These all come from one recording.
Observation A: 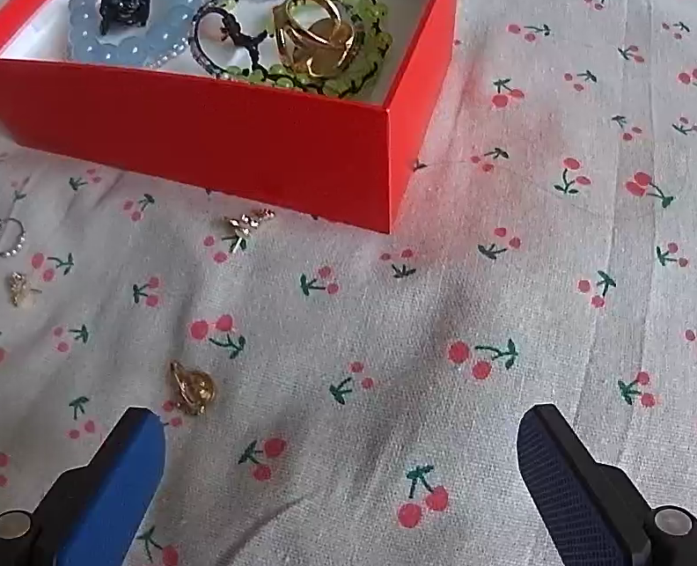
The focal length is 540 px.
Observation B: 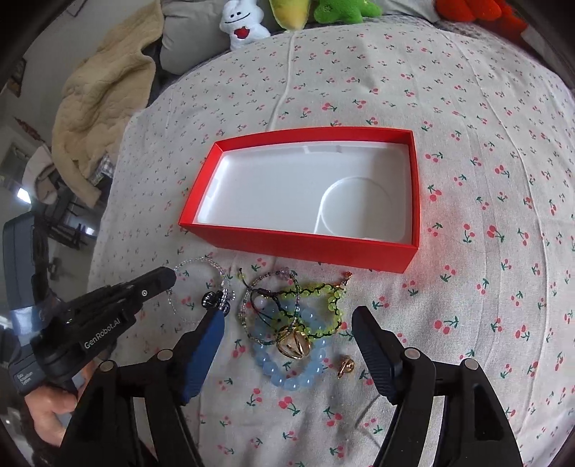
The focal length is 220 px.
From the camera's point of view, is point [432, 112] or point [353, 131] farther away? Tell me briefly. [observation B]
Point [432, 112] lies farther out.
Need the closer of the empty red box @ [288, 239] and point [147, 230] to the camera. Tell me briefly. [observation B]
The empty red box @ [288, 239] is closest.
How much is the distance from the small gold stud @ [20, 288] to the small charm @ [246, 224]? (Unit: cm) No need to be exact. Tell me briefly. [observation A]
~9 cm
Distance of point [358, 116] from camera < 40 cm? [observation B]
yes
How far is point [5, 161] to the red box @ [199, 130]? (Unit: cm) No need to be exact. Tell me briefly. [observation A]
Approximately 12 cm.
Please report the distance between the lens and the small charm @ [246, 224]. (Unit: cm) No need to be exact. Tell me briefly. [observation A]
Close to 17 cm.
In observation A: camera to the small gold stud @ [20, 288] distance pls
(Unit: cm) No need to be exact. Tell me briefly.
Roughly 17 cm from the viewpoint.
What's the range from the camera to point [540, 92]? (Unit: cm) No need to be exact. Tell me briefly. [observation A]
Roughly 19 cm from the viewpoint.
